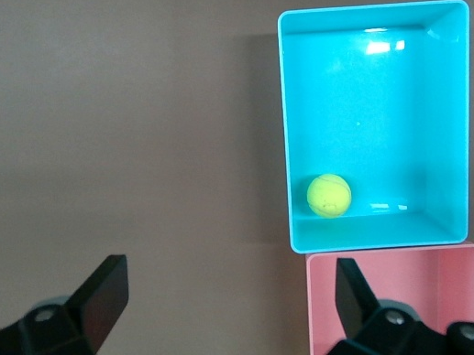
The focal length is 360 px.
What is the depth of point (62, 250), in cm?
58.5
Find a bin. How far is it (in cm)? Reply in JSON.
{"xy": [448, 99], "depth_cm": 49.3}
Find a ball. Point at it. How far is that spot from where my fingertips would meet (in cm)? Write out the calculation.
Where the fingertips would meet: at (234, 265), depth ~ 16.4 cm
Ball: at (328, 195), depth ~ 51.1 cm
Forward = object depth - fingertip depth = 51.1 - 16.4 = 34.7 cm
Right of the fingertips ~ 11.2 cm
Down from the fingertips ~ 2.5 cm
Distance = sqrt(forward**2 + right**2 + down**2) = sqrt(34.7**2 + 11.2**2 + 2.5**2) = 36.5 cm
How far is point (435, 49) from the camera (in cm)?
51.9
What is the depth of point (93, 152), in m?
0.568
